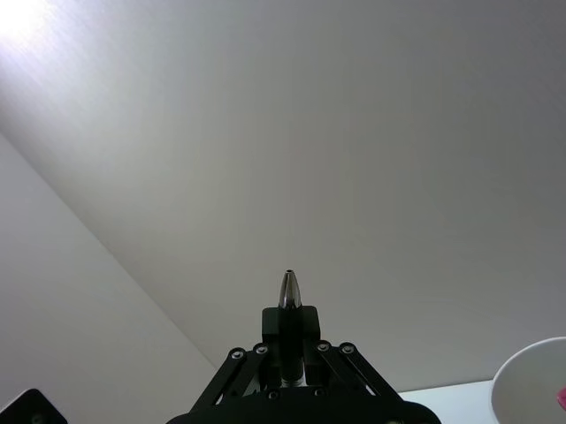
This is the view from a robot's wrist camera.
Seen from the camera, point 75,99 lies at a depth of 588 millimetres.
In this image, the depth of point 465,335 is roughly 413 millimetres.
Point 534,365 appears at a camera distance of 262 millimetres.
